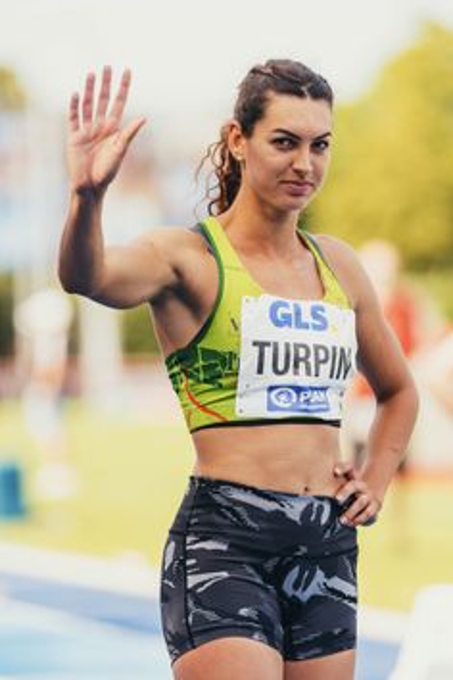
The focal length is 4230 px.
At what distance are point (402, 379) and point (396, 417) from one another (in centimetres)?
9

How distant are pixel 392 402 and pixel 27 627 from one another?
655 inches

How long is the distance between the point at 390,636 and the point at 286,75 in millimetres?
15032

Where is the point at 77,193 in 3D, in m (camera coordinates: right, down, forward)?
(-0.30, -0.29, 8.46)

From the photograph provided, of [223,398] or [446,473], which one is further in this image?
[446,473]

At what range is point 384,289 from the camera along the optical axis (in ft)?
98.3

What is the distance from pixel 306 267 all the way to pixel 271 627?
1002 millimetres

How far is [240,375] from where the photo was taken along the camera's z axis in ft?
29.6

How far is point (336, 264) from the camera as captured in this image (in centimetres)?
973

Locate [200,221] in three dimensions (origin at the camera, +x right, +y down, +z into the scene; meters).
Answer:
(-0.06, -0.26, 9.33)

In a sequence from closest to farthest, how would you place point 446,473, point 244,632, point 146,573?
point 244,632 < point 146,573 < point 446,473

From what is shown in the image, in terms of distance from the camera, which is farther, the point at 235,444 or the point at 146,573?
the point at 146,573

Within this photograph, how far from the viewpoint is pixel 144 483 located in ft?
174

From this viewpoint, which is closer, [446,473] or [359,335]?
[359,335]

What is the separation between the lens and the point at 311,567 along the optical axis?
9079 millimetres

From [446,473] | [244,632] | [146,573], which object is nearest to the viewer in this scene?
[244,632]

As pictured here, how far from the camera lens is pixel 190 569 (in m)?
8.90

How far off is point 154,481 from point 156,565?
20.7 m

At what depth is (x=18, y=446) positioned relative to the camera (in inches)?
3024

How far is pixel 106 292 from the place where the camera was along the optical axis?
28.3 feet

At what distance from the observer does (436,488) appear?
48.3 meters

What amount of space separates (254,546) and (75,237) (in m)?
0.86

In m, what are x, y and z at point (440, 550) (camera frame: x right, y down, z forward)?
(1.72, 1.69, 33.93)
